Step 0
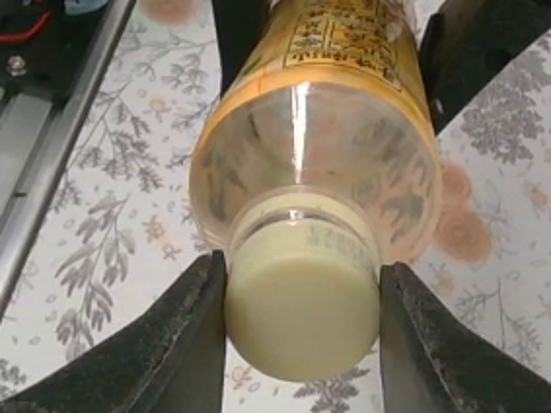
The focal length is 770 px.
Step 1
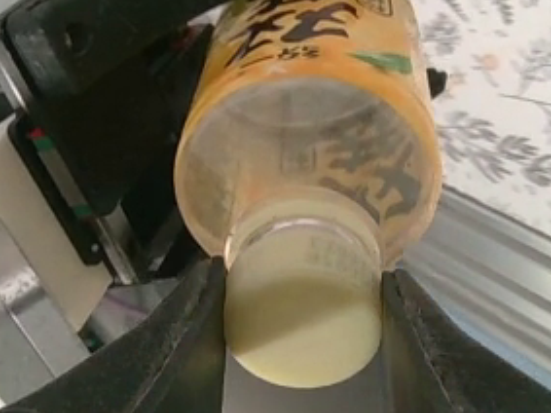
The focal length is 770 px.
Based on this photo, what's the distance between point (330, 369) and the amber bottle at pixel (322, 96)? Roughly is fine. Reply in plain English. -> Roughly 6 cm in a straight line.
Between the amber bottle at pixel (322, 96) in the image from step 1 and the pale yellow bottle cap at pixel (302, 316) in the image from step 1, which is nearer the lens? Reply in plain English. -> Should be the pale yellow bottle cap.
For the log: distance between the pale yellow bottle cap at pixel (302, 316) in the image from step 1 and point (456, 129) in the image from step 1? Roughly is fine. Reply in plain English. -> My estimate is 34 cm.
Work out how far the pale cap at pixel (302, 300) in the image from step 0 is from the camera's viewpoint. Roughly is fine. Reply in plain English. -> It's roughly 14 cm from the lens.
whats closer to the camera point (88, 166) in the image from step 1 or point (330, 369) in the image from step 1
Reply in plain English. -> Looks like point (330, 369) in the image from step 1.
